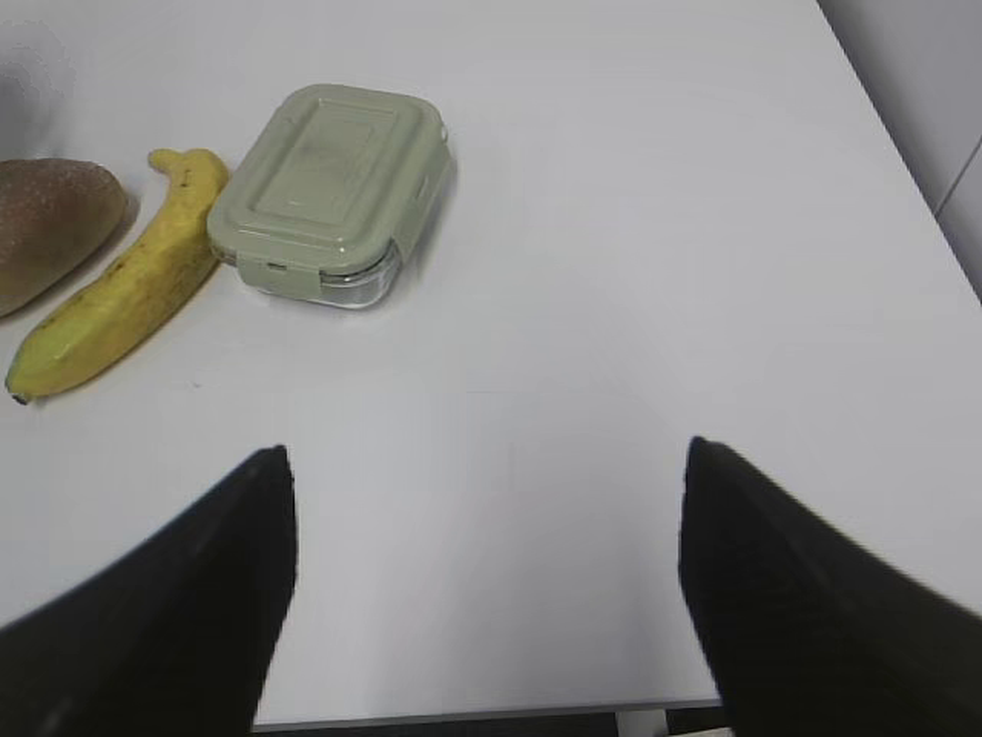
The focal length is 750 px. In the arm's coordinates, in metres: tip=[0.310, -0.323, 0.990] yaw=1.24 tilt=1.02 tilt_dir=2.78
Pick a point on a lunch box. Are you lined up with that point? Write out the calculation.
Lunch box: pixel (330, 192)
Going straight down, the gripper lands at: (448, 712)
Error right in the picture: about -0.068 m
Error up in the picture: about 0.244 m
Picture right, in the arm's axes = (cos(yaw), sin(yaw)) = (cos(1.24), sin(1.24)) = (0.325, 0.946)
Picture up, in the arm's axes = (-sin(yaw), cos(yaw)) = (-0.946, 0.325)
Move = error right * picture right + error up * picture up = -0.068 * (0.325, 0.946) + 0.244 * (-0.946, 0.325) = (-0.253, 0.015) m
Goal = tip + move = (0.310, -0.323) + (-0.253, 0.015) = (0.057, -0.308) m
Distance to move = sqrt((-0.253)^2 + 0.015^2) = 0.253 m
Lined up (within 0.02 m)? 0.253 >= 0.02, so no
